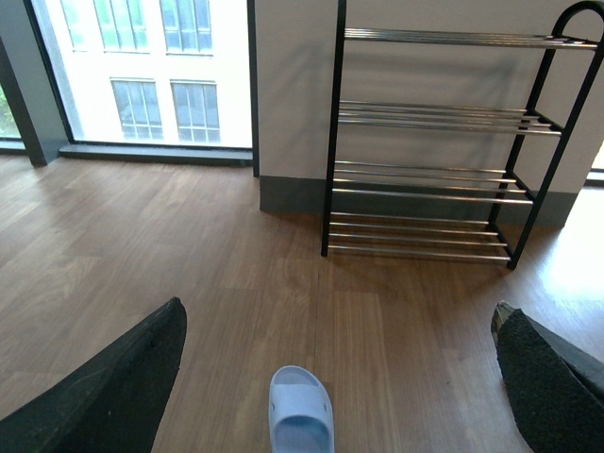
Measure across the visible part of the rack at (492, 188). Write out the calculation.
Actual span ≈ 46.9 cm
Edge pixels: (332, 119), (569, 136)
Span in pixels = √((569 − 332)² + (136 − 119)²) = 238 px
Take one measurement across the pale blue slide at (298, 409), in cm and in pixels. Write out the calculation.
Actual span ≈ 9.5 cm
Edge pixels: (269, 409), (331, 409)
Span in pixels = 331 − 269 = 62 px
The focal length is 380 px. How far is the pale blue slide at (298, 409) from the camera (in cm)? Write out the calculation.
Distance from the camera = focal length × actual span / span in pixels = 380 × 9.5 / 62 = 58.2 cm
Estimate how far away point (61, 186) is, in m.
1.370
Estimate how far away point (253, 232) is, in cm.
109.0
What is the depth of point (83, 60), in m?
1.558
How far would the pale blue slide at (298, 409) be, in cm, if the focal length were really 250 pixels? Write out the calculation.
Distance from the camera = focal length × actual span / span in pixels = 250 × 9.5 / 62 = 38.3 cm
